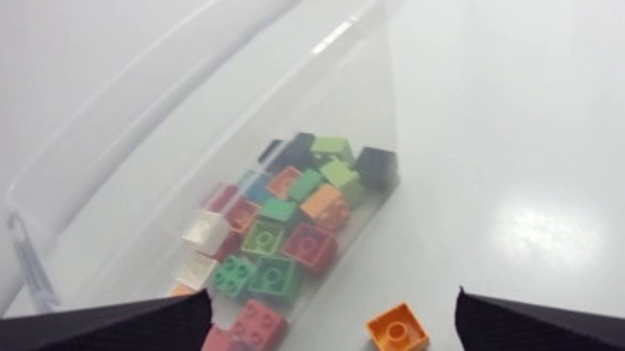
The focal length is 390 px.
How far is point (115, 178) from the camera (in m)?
0.28
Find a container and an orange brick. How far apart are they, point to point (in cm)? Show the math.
Container: at (141, 109), depth ≈ 29.0 cm
Orange brick: at (397, 334), depth ≈ 25.3 cm
Gap across the image ≈ 26.1 cm
Depth gap = 29.0 - 25.3 = 3.7 cm
Straight-line distance = sqrt(gap across the image^2 + depth gap^2) = sqrt(26.1^2 + 3.7^2) = 26.4 cm
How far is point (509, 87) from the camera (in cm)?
39.0
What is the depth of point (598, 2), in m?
0.46
